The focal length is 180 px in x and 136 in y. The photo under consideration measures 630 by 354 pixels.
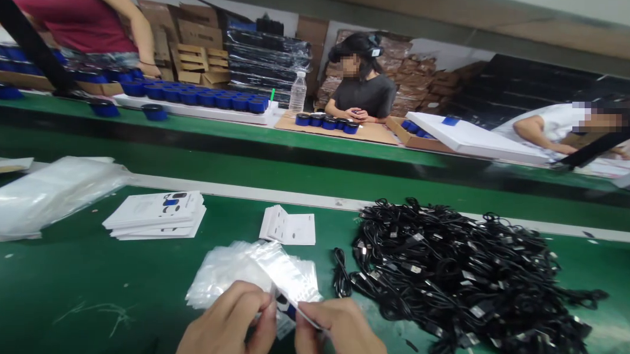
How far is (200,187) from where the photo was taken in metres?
0.40

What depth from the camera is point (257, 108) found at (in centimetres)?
68.7

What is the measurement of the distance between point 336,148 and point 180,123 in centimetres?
56.4

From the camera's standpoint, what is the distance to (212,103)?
27.03 inches

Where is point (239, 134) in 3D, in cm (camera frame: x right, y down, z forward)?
(-26.0, -19.4, 62.9)

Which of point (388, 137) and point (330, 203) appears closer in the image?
point (330, 203)

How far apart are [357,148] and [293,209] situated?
0.42m

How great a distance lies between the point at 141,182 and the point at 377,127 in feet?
3.02

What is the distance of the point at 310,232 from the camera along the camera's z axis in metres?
0.34

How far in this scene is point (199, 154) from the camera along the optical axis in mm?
596

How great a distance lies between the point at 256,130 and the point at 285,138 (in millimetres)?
126

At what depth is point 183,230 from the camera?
0.29 meters

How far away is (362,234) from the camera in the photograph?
1.109 ft

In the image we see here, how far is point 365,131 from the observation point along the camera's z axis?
2.736 ft

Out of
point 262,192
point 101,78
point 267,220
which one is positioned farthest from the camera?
point 101,78

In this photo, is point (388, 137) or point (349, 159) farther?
point (388, 137)

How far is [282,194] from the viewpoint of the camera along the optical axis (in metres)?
0.41

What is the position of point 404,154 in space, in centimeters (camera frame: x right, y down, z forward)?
(34.5, -11.5, 71.0)

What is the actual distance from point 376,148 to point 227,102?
0.61 meters

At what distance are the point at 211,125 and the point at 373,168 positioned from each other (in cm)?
65.4

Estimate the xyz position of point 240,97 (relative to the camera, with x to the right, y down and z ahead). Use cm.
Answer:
(-28.8, -40.8, 70.3)

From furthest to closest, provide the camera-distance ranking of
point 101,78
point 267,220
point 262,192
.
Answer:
point 101,78
point 262,192
point 267,220
